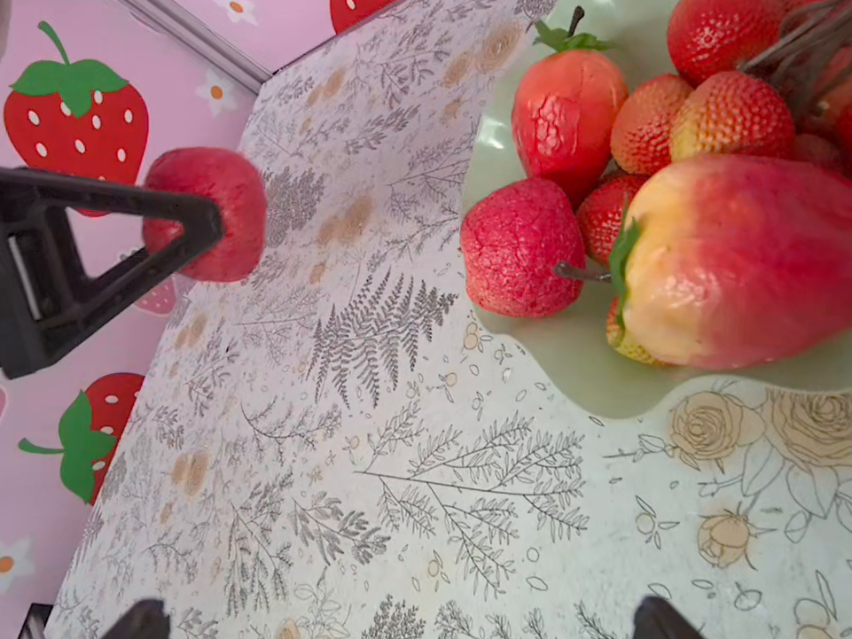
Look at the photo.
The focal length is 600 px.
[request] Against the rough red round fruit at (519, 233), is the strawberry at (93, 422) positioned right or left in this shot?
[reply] left
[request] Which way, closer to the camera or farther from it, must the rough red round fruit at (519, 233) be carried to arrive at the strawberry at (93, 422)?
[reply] farther
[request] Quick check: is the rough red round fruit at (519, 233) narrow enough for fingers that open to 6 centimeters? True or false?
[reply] True
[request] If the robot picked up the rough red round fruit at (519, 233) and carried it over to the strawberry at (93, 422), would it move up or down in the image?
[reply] down
